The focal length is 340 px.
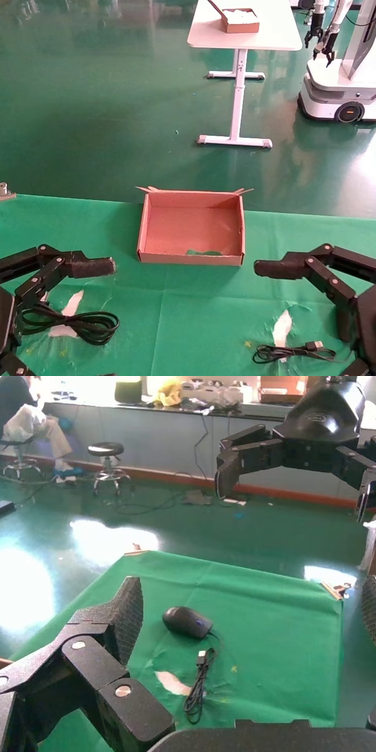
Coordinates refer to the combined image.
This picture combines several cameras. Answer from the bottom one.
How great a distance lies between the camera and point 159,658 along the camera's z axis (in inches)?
24.21

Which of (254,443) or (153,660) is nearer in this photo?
(254,443)

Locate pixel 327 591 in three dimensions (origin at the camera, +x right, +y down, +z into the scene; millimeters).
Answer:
(330, 66, 768)

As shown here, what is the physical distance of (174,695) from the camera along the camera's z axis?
0.55 m

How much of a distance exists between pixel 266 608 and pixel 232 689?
22.6cm

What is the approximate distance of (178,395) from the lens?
2.86 meters

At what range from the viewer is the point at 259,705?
0.53 m

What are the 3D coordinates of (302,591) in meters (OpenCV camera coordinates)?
(0.269, 0.065, 0.769)

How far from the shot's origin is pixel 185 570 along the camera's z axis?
0.85m

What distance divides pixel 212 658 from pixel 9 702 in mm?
540

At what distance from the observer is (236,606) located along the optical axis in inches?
28.84

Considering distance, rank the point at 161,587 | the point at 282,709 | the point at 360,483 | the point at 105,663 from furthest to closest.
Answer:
the point at 161,587
the point at 282,709
the point at 360,483
the point at 105,663

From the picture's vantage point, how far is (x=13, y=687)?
3.85 inches

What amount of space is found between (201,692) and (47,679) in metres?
0.48

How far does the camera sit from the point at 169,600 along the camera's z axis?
755mm

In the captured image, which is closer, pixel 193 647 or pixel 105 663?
pixel 105 663

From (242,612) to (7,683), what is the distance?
25.16 inches
